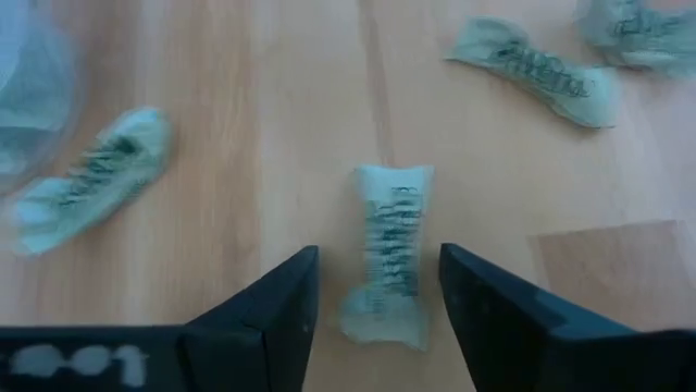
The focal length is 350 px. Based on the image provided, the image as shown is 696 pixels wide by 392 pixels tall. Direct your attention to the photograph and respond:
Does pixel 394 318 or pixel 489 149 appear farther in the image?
pixel 489 149

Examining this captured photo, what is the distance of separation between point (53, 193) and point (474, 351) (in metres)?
0.133

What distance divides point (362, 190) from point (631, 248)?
0.088 metres

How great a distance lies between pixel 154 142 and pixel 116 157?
13mm

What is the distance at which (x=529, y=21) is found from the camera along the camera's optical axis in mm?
134

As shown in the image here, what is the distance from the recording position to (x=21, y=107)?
115mm

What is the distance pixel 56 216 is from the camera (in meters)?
0.108

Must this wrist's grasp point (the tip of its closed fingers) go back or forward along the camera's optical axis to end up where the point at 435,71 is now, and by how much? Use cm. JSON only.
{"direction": "forward", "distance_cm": 2.1}

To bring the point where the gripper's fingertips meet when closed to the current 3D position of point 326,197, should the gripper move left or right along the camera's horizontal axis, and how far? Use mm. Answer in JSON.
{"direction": "left", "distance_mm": 18}

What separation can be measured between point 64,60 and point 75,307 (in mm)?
91

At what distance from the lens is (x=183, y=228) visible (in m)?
0.118

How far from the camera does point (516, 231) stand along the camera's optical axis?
0.374ft

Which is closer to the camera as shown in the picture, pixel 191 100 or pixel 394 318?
pixel 394 318

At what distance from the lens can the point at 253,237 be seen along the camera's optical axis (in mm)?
116

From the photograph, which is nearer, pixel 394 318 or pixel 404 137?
pixel 394 318

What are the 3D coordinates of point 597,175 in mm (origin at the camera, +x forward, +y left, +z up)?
(118, -83, 8)

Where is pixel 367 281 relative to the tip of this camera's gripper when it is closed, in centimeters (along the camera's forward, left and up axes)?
(0.2, 0.5, -0.7)

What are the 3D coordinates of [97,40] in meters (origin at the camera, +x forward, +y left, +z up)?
(0.139, 0.101, 0.064)

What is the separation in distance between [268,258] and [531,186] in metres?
0.091

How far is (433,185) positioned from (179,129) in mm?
93

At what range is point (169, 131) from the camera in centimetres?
12.3

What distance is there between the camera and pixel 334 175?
12.1 cm

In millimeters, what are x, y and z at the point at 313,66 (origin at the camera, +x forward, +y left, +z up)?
(132, 14, 50)

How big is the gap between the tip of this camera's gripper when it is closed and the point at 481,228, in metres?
0.034

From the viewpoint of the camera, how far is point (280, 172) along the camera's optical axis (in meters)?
0.122
